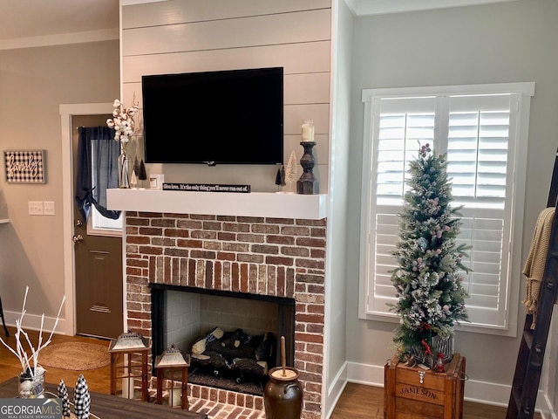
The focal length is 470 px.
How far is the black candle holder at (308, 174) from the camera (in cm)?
277.0
